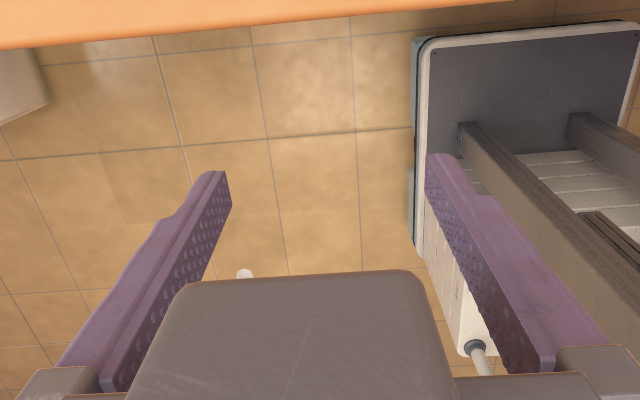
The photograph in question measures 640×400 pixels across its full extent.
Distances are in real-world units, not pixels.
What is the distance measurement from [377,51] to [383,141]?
294mm

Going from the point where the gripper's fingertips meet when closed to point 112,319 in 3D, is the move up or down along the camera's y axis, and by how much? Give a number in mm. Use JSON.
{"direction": "down", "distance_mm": 35}

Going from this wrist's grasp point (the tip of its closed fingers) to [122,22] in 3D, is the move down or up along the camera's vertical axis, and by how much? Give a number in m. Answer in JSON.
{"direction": "up", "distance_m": 0.146}

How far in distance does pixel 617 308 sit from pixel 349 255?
44.77 inches

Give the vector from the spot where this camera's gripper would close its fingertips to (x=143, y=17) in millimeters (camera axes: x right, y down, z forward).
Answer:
(-155, -150, 182)

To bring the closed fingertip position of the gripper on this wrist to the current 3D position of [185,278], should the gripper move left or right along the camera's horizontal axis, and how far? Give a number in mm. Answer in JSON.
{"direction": "left", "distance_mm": 41}

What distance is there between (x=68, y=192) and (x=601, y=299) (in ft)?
5.31

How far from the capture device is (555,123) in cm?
112.0

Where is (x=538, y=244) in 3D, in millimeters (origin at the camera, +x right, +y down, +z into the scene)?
(380, 77, 706)

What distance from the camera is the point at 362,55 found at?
1250 mm

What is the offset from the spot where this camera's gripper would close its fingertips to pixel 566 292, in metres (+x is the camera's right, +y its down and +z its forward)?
(0.051, 0.028, -0.081)

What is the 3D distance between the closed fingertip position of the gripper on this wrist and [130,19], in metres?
0.29

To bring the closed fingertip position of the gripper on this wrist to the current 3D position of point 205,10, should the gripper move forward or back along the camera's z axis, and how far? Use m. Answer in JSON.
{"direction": "forward", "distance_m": 0.179}

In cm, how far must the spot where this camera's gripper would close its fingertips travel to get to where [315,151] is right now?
124.5

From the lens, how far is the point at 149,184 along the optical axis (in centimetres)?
147.1

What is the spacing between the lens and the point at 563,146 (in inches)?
45.36

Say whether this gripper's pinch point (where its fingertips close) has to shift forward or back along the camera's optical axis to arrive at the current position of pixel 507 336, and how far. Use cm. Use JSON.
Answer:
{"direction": "back", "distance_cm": 8.1}

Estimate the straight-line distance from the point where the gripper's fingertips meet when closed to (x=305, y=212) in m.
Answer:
1.35

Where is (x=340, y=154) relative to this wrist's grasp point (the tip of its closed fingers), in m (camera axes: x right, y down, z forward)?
(0.069, -0.150, 1.239)

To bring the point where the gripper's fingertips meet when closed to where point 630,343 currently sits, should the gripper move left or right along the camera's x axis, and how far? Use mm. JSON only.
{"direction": "right", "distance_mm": 374}
